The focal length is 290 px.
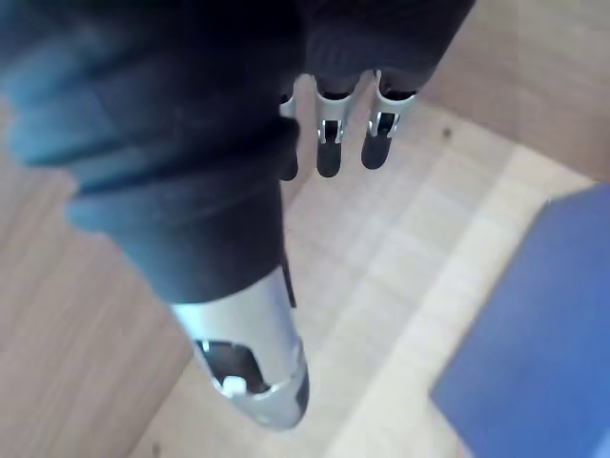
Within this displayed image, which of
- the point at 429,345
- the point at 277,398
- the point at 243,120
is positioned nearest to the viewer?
the point at 243,120

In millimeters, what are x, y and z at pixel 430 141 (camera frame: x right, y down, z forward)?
(181, -132, 389)

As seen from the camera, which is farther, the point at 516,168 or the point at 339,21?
the point at 516,168

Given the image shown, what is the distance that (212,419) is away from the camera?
362 millimetres

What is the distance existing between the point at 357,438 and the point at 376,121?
13.53 inches

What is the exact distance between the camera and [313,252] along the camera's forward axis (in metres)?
0.387

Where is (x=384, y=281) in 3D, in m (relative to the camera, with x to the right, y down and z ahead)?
(0.113, 0.053, 0.368)

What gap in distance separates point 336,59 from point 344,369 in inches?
13.68

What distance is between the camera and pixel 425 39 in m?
0.065

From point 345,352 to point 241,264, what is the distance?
0.335 metres

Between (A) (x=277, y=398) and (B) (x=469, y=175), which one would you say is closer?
(A) (x=277, y=398)

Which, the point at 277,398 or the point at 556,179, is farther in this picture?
the point at 556,179

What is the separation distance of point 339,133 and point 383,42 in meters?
0.111

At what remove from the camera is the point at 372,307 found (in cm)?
36.3

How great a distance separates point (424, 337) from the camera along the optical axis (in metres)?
0.347

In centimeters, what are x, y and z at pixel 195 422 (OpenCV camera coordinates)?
(-12.8, 23.2, 36.5)

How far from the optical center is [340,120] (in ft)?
0.538

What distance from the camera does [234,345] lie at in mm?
61

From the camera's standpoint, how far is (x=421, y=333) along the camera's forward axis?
34.8 centimetres

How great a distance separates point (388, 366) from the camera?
345 mm

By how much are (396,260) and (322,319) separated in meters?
0.121

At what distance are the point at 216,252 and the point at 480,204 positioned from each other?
0.404 m

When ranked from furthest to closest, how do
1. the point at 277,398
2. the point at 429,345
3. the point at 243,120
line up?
1. the point at 429,345
2. the point at 277,398
3. the point at 243,120
